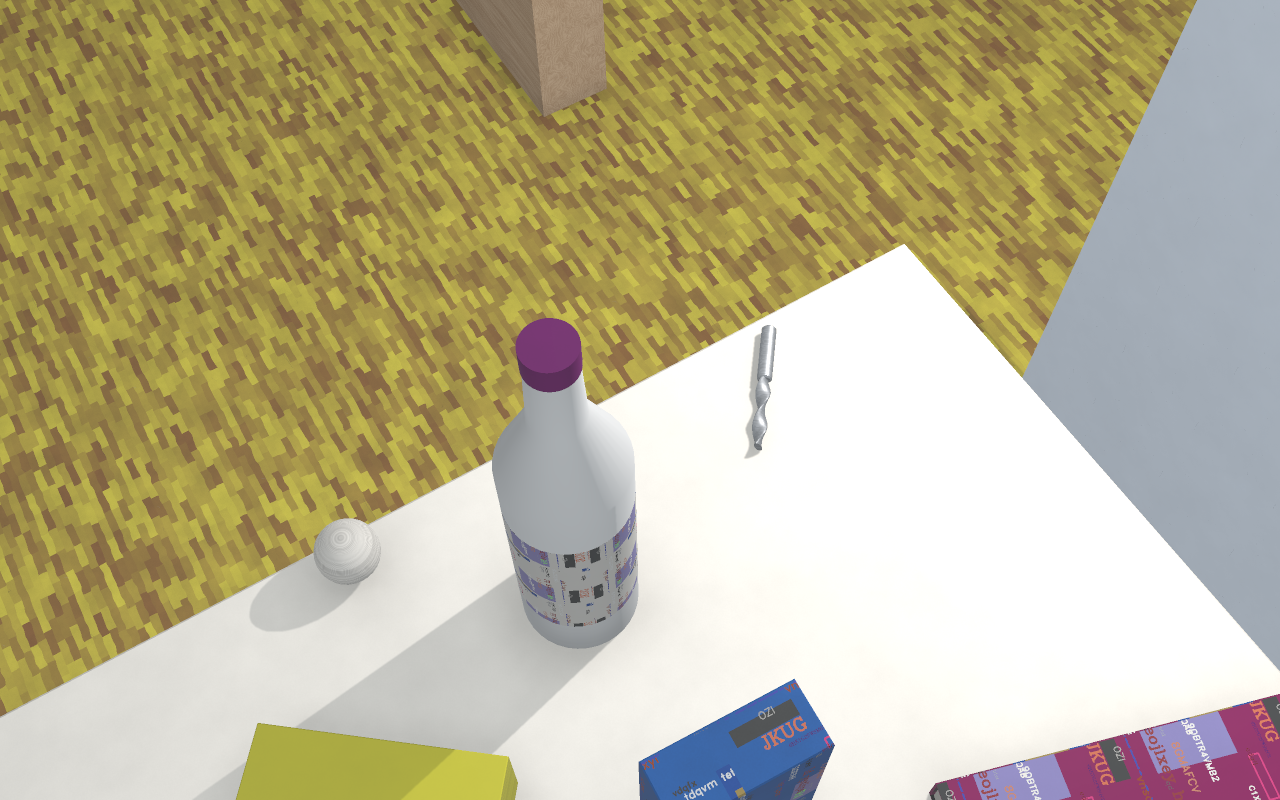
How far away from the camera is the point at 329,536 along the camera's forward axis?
84.3cm

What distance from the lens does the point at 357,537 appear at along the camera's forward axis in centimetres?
84.4

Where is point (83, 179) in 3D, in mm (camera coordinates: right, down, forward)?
(-851, -337, 2029)

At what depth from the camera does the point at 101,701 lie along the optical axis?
83.3 centimetres

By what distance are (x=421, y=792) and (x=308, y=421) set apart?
1.13m

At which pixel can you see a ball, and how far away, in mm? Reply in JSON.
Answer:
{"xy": [347, 551], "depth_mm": 839}

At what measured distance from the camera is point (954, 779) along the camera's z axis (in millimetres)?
782

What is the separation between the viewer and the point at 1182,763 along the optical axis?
78.4 centimetres

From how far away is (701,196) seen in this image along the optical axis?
200.0 cm

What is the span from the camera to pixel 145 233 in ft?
6.48

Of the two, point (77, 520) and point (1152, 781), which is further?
point (77, 520)

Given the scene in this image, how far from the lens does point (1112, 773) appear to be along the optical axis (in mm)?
781

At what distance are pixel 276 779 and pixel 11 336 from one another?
1365 millimetres

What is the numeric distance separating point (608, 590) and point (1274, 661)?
2.688 feet

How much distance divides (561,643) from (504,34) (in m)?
1.42

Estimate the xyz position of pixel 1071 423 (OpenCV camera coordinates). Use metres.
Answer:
(0.457, 0.025, 1.404)

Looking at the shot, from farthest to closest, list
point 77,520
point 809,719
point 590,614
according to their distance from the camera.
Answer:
point 77,520, point 590,614, point 809,719
